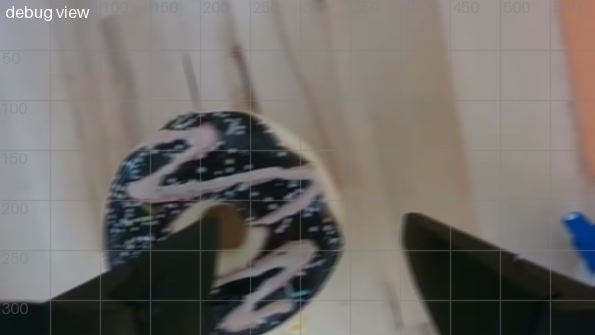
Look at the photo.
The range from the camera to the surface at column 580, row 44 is 0.140 m.
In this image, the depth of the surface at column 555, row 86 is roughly 0.141 m.
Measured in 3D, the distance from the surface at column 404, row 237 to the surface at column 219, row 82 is 0.088 m.
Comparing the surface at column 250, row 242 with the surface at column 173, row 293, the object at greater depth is the surface at column 250, row 242.
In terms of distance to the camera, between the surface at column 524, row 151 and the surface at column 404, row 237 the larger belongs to the surface at column 524, row 151.
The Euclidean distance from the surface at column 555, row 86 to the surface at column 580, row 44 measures 0.019 m.
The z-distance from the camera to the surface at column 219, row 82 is 0.136 m.
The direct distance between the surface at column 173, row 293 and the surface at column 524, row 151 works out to 0.140 m.
